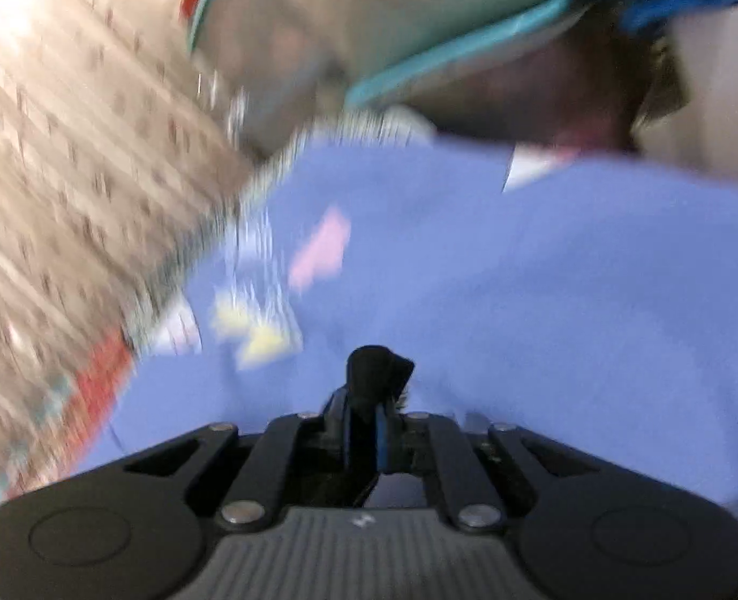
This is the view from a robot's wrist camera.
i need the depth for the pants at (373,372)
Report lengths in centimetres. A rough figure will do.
~13 cm.
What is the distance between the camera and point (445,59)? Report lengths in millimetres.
~350 mm.
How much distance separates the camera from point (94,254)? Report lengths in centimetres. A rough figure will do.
~91 cm.
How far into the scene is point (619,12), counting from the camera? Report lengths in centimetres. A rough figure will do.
~20 cm.
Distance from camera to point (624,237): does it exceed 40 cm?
No.
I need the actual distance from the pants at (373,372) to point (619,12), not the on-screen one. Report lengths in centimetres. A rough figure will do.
~33 cm.
